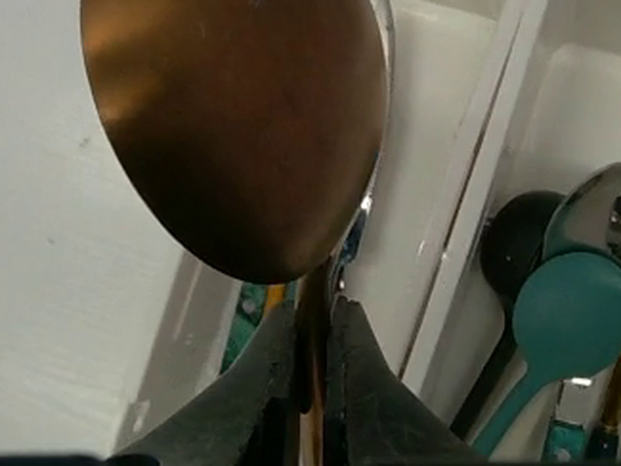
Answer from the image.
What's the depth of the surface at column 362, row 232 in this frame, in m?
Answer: It's roughly 0.319 m from the lens.
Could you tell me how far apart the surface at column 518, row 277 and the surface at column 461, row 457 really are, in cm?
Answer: I get 20.0 cm.
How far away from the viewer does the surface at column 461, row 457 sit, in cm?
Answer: Somewhere near 7.3 cm.
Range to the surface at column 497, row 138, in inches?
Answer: It's roughly 9.8 in from the lens.
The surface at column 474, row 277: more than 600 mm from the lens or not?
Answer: no
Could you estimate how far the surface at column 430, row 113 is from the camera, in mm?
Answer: Looks like 315 mm.
